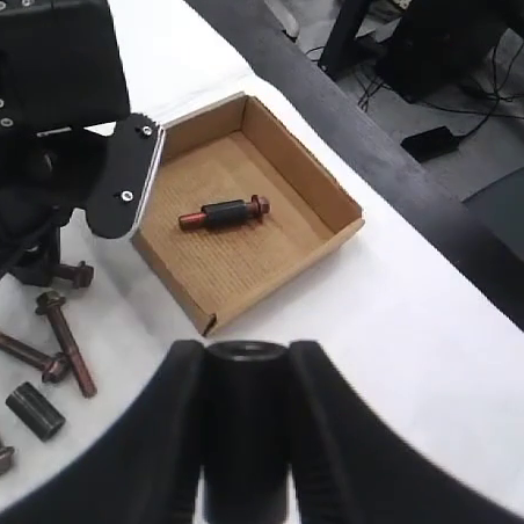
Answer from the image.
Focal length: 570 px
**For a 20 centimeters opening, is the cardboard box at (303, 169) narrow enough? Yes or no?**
yes

